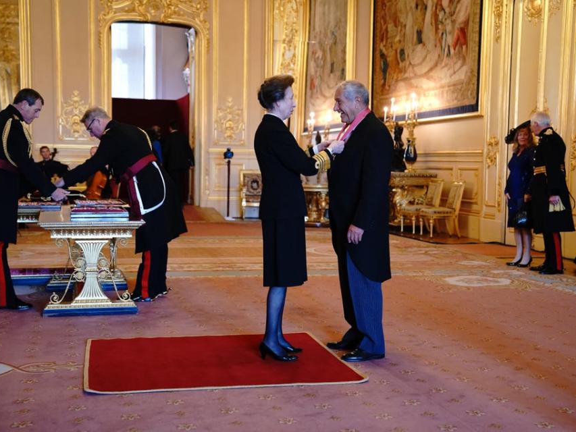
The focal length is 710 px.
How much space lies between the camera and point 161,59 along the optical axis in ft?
69.3

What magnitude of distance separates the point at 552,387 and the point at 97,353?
7.68 feet

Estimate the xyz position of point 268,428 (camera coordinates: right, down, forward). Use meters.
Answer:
(-0.08, 0.83, 2.79)

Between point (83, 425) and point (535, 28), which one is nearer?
point (83, 425)

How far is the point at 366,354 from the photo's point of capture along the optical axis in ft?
12.5

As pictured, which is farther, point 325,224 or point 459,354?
point 325,224

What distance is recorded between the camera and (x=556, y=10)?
27.3 ft

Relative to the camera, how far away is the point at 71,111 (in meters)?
13.7

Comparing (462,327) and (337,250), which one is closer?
(337,250)

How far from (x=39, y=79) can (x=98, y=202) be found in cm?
923

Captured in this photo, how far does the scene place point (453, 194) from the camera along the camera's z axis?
1015cm

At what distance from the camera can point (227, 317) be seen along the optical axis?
15.9 ft

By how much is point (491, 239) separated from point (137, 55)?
15213mm

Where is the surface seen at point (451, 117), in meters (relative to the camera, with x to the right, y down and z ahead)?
(2.39, -1.45, 10.38)

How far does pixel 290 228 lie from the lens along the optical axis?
3.64 meters

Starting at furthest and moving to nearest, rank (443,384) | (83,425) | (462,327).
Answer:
1. (462,327)
2. (443,384)
3. (83,425)

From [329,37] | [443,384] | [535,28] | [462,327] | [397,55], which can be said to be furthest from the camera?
[329,37]

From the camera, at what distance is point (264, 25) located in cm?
1439

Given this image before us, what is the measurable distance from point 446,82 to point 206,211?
5106mm

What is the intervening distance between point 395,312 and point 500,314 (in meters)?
0.74

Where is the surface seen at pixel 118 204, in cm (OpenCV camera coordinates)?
(-124, -9, 522)

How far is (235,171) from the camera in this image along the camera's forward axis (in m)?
14.3

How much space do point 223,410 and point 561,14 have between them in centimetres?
703
